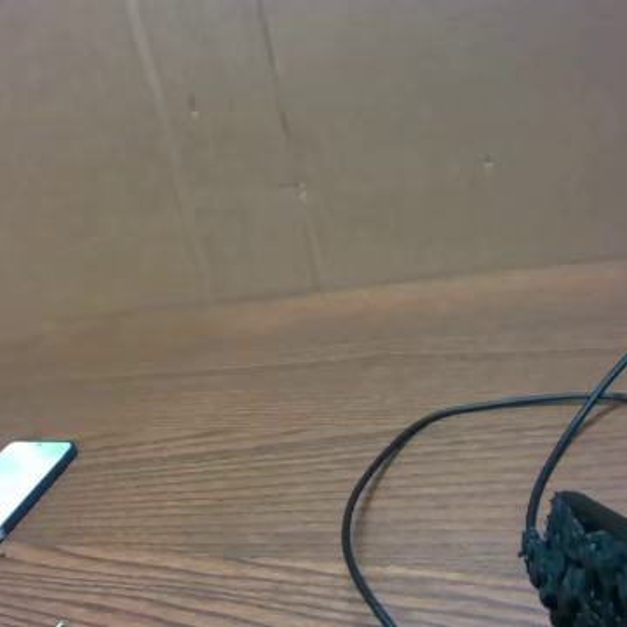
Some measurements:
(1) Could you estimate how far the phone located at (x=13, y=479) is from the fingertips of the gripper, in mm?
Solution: 419
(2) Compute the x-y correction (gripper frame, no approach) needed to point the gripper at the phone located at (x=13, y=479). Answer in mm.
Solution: 208 to the left, then 236 down
